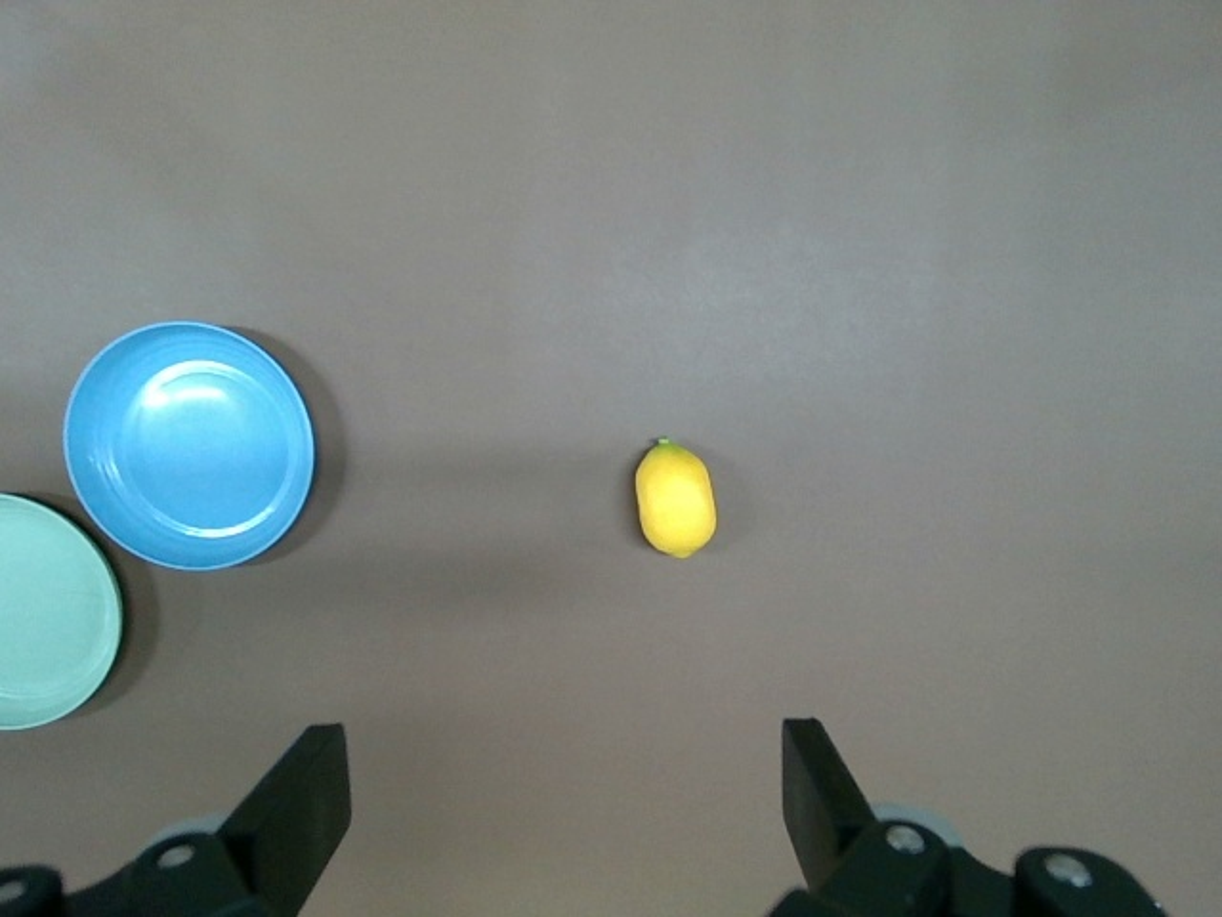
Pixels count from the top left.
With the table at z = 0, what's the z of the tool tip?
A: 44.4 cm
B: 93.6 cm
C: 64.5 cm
A
